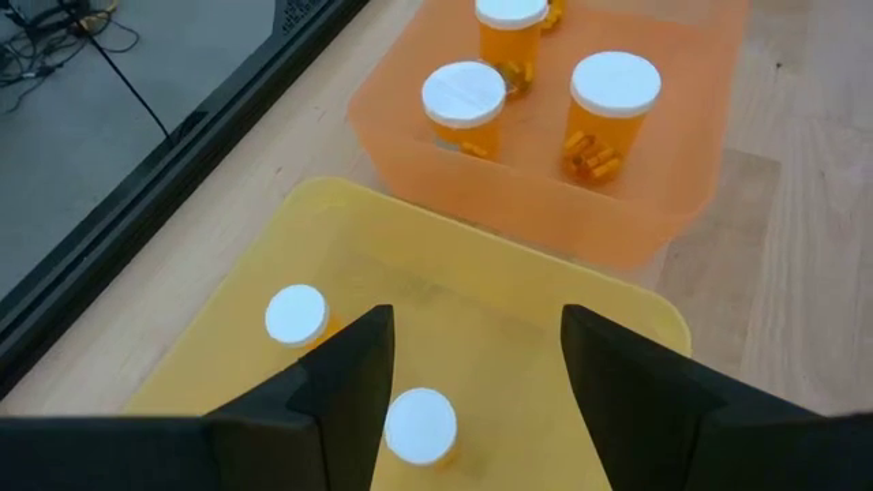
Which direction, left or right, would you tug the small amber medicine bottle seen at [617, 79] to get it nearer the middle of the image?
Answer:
Left.
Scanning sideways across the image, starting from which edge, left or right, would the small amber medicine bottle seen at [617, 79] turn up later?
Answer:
Left.
